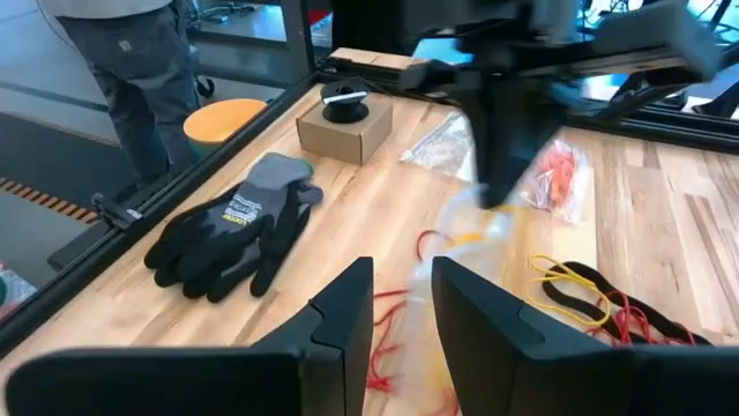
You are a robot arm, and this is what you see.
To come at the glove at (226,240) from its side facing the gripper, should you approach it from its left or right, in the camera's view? Right.
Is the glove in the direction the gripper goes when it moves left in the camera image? Yes.
